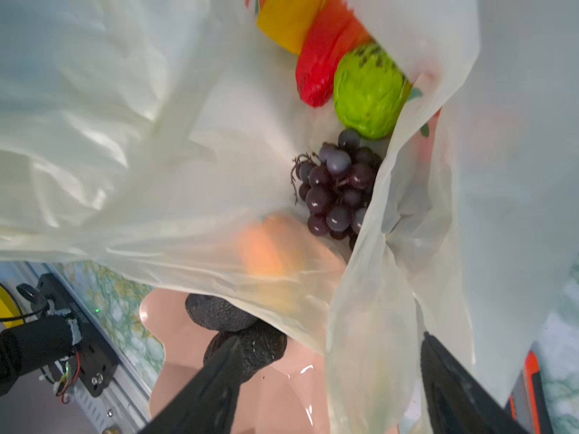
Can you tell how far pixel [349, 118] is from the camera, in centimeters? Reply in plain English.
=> Measured from the camera, pixel [349, 118] is 19.2 cm away.
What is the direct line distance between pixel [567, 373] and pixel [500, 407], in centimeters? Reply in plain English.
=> The straight-line distance between pixel [567, 373] and pixel [500, 407] is 20.6 cm.
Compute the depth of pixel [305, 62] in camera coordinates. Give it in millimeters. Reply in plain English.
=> Pixel [305, 62] has a depth from the camera of 208 mm.
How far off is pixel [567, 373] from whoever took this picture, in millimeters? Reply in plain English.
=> The camera sees pixel [567, 373] at a depth of 156 mm.
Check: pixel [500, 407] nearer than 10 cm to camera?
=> Yep
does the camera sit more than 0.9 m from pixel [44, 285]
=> Nope
